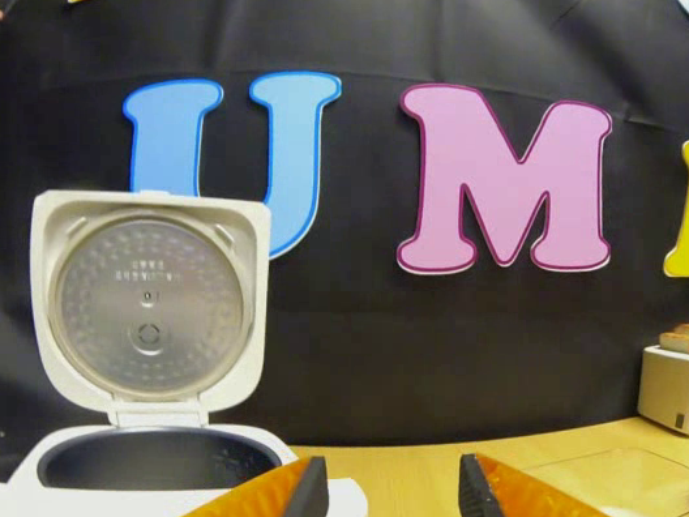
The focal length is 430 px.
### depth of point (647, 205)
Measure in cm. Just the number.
56.3

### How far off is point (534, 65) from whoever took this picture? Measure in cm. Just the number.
54.9

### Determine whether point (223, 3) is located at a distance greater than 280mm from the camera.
yes

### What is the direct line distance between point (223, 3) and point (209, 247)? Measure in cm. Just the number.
49.2

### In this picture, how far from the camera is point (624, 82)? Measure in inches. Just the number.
21.4

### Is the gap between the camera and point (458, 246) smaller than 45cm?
no

